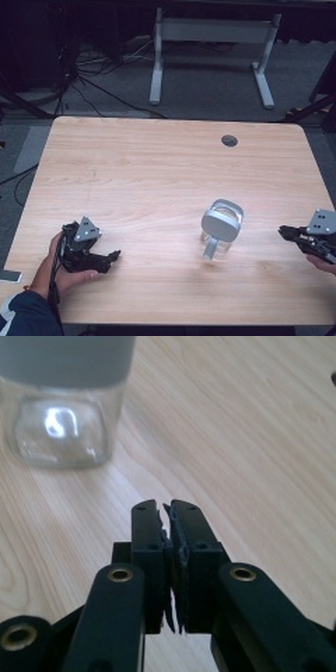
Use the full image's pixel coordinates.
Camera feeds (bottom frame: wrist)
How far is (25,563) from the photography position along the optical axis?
164 mm

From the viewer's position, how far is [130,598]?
62 mm

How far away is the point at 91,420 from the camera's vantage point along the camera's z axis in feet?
0.745

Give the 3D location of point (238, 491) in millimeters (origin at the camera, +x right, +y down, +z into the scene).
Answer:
(53, -9, 236)

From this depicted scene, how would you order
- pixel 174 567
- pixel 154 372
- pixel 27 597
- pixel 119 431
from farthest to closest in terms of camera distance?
pixel 154 372 > pixel 119 431 > pixel 27 597 > pixel 174 567

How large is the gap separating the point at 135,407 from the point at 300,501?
0.500 feet

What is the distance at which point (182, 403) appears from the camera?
0.887 feet

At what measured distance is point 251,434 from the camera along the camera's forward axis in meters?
0.275

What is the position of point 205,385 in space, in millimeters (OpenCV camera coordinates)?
(34, -113, 294)

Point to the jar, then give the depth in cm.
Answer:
[55, 420], 21.4 cm

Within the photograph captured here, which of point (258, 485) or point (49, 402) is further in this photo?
point (258, 485)

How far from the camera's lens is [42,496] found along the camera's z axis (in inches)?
7.36

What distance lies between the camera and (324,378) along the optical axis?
0.359 m

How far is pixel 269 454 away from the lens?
269 millimetres

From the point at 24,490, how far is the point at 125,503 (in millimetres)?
65

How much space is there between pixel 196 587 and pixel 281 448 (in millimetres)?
230

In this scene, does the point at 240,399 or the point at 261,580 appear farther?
the point at 240,399

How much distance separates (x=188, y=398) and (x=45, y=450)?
0.139 meters
